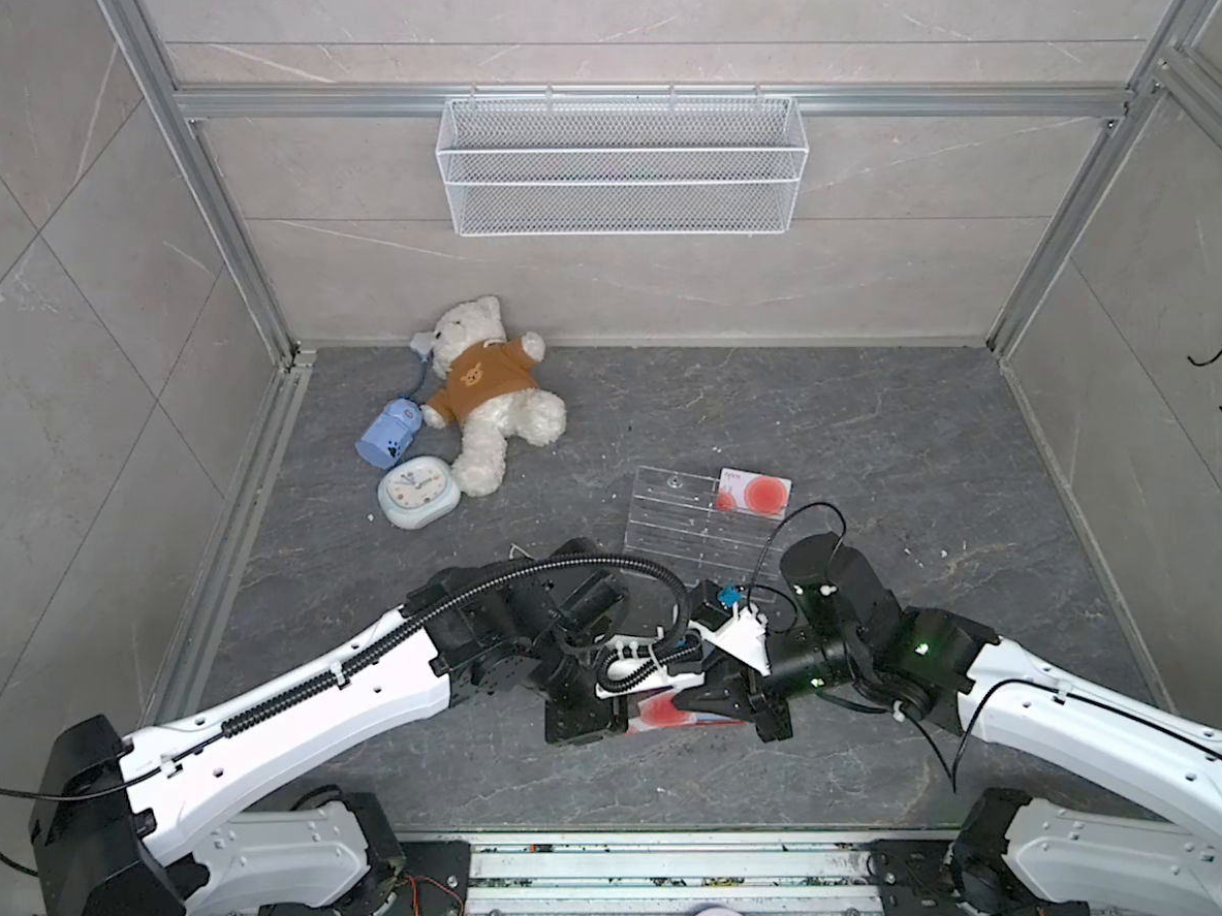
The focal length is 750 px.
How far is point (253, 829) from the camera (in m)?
0.54
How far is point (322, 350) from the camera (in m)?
1.24
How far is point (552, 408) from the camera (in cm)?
99.2
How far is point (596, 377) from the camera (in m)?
1.19
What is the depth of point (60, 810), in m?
0.41
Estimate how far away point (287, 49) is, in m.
0.90
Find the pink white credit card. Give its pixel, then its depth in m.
(738, 491), 0.944 m
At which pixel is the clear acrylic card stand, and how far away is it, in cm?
(675, 509), 96.9 cm
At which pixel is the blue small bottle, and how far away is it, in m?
(385, 441), 1.046 m
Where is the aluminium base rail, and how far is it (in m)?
(527, 913), 0.743 m
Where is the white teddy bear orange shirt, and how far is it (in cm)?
(486, 392), 106.7 cm
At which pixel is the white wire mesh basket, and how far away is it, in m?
(540, 175), 0.901 m
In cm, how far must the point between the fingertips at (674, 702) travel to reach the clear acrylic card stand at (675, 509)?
29.8
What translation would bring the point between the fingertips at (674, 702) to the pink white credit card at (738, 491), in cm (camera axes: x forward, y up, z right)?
23.1, 17.6, 10.0
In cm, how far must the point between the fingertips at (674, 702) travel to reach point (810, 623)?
16.3
